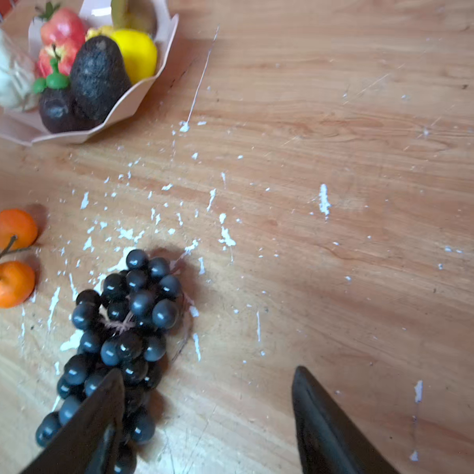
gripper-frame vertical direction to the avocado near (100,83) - up
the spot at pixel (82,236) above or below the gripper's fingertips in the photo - above
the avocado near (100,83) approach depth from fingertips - 22 centimetres
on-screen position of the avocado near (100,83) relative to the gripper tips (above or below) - above
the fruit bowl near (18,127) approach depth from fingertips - 28 centimetres
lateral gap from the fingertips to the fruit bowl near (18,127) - 23 centimetres left
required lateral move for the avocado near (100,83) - left
